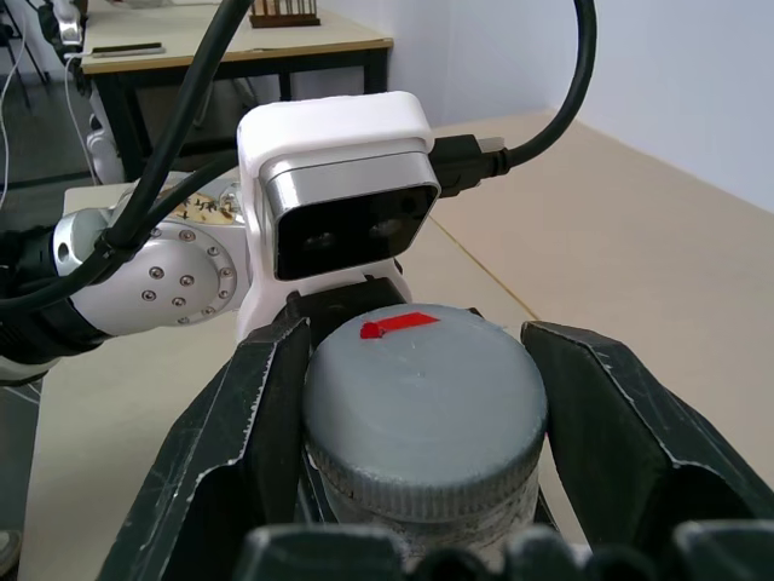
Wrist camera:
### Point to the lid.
column 423, row 387

